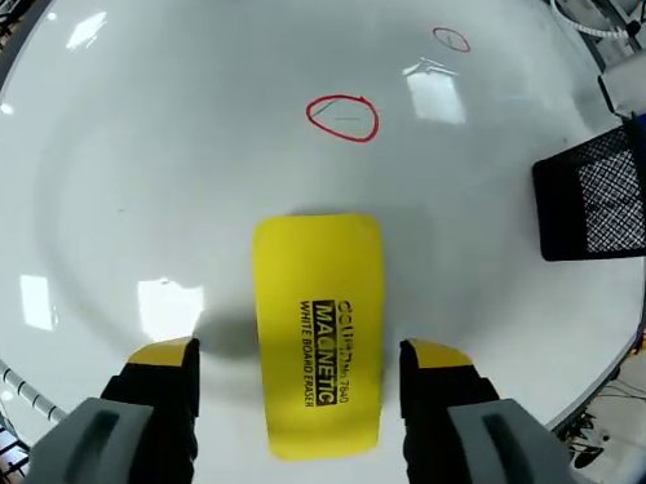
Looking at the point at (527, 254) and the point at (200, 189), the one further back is the point at (527, 254).
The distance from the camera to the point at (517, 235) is 14.3 cm.
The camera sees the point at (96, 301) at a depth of 10.8 cm.
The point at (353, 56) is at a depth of 13.6 cm.
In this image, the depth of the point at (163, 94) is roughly 12.0 cm.
